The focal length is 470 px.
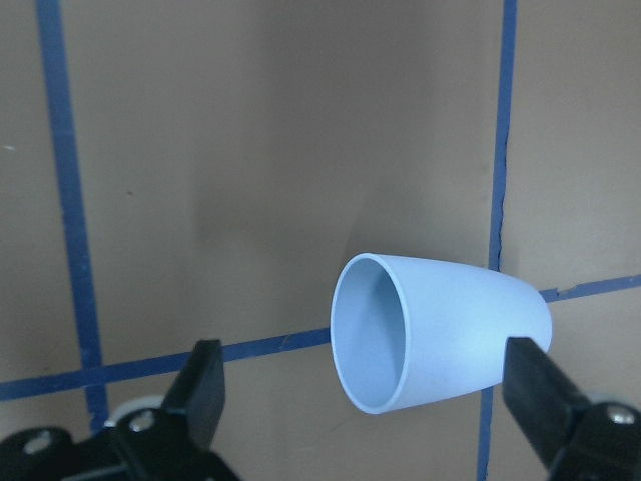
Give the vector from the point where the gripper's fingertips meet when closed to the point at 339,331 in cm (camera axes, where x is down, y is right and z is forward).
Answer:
(1.3, -0.6, 10.3)

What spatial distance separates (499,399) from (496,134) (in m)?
0.183

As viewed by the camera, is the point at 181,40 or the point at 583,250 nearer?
the point at 181,40

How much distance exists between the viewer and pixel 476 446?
1.086 ft

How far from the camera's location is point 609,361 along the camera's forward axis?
358 millimetres

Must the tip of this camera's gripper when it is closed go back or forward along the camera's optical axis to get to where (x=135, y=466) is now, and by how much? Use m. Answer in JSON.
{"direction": "back", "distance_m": 0.073}

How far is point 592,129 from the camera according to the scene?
1.013ft

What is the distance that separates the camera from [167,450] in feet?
0.295

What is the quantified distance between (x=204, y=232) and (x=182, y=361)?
0.232 ft

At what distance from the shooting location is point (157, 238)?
235mm

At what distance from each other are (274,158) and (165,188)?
0.187ft

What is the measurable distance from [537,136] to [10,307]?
30.8 centimetres

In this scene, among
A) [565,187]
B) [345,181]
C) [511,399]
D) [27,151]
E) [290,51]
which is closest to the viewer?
[511,399]

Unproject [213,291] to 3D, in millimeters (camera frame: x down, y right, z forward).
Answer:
(28, -61, 250)

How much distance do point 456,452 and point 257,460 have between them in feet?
0.462

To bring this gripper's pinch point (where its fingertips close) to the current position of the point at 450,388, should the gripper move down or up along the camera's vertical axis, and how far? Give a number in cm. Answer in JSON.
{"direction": "down", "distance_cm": 3.2}

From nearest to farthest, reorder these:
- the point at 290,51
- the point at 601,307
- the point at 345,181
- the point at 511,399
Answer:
the point at 511,399, the point at 290,51, the point at 345,181, the point at 601,307

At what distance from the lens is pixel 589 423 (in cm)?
10.0

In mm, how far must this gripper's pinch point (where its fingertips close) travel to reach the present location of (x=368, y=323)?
108

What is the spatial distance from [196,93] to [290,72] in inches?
1.92

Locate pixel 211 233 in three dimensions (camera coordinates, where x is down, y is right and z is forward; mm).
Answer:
(-3, -61, 243)

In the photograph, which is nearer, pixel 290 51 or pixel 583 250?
pixel 290 51

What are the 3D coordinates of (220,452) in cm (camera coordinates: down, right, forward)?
(12.3, -6.2, 26.9)

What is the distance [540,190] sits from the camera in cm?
30.5

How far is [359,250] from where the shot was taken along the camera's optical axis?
0.892ft

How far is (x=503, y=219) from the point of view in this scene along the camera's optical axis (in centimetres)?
30.0
